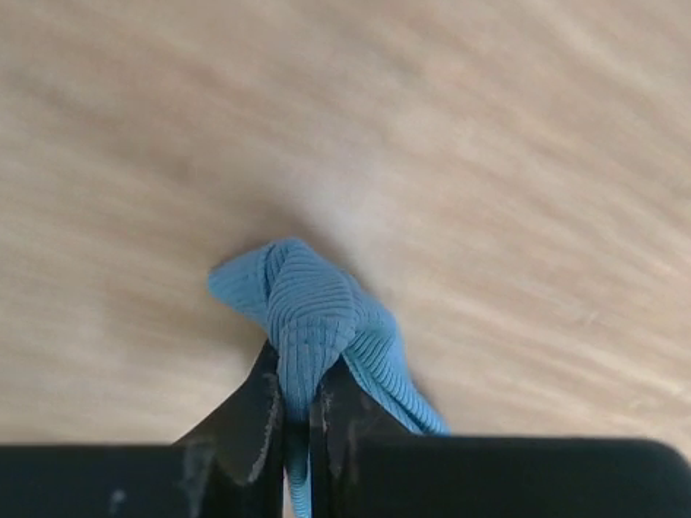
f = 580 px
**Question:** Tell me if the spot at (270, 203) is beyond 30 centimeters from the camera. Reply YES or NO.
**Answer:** NO

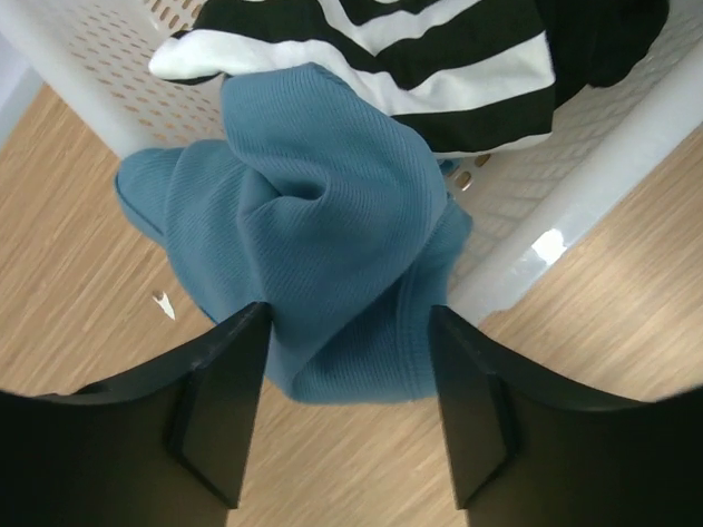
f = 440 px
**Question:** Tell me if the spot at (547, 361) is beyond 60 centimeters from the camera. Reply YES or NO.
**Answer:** NO

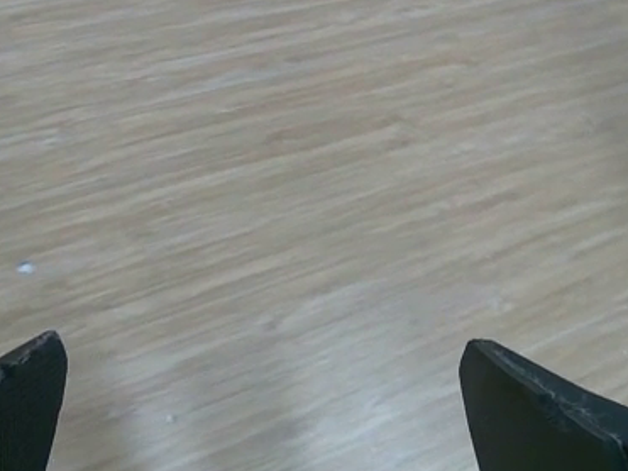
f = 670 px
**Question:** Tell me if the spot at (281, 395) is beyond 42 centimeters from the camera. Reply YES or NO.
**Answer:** NO

